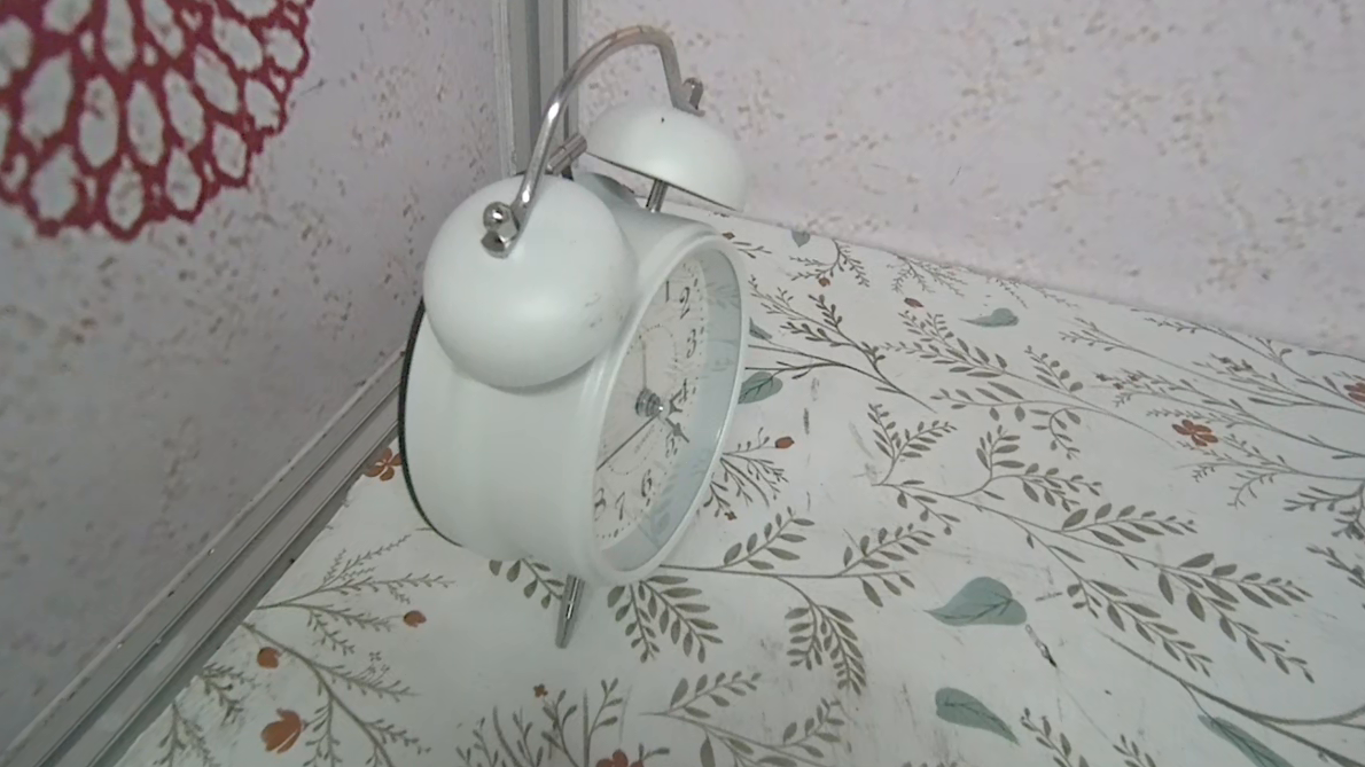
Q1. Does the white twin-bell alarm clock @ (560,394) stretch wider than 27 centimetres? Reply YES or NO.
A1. NO

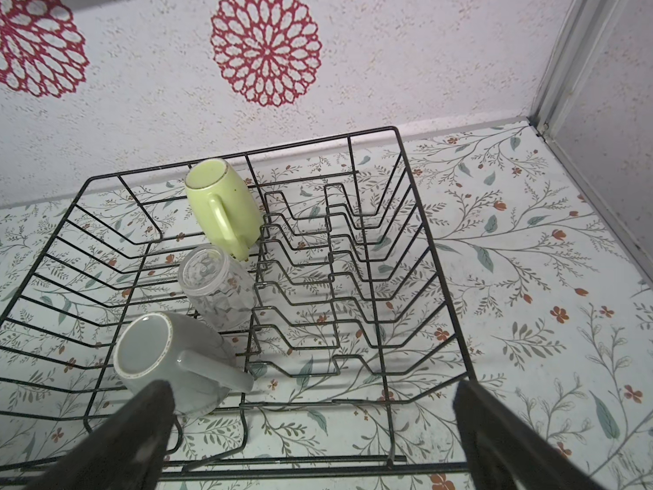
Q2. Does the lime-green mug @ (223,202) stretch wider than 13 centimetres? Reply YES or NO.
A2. NO

